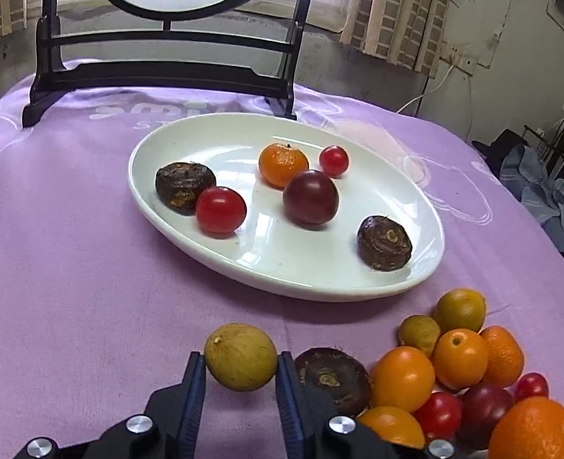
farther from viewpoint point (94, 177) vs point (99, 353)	point (94, 177)
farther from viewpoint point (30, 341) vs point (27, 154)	point (27, 154)
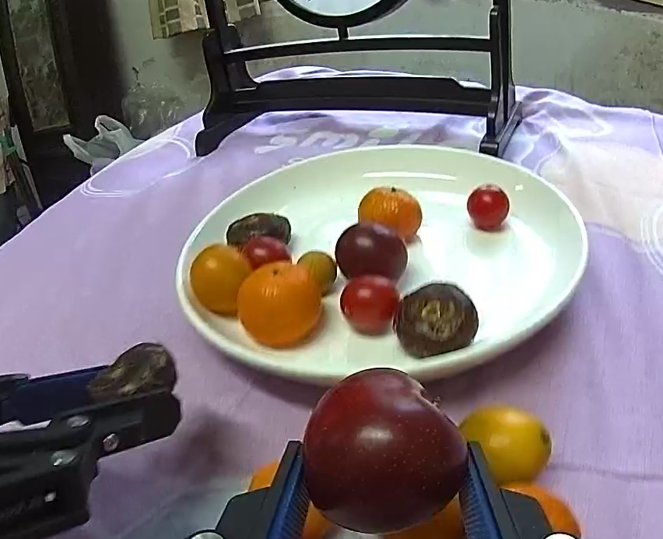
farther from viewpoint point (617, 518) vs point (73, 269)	point (73, 269)
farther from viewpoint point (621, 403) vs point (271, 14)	point (271, 14)
